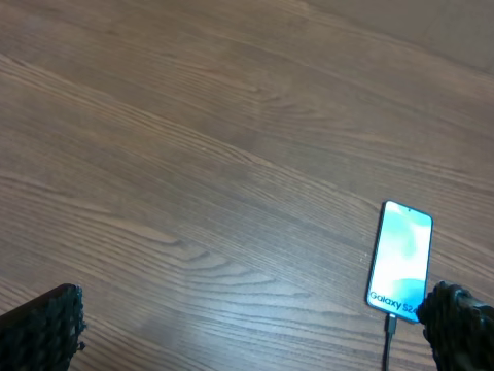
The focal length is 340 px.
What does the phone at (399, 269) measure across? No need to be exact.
7 centimetres

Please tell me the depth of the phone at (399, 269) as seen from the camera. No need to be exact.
45 centimetres

